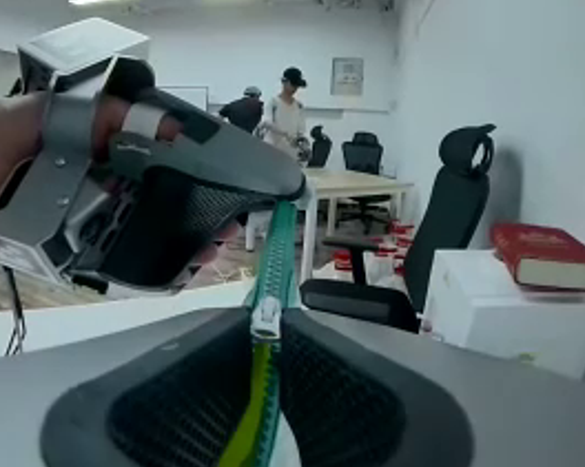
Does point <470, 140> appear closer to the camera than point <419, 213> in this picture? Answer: yes
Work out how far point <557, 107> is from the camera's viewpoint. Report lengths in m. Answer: 0.72
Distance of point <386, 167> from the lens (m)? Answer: 4.60
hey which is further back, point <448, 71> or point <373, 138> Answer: point <373, 138>
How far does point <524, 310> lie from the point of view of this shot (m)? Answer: 0.55
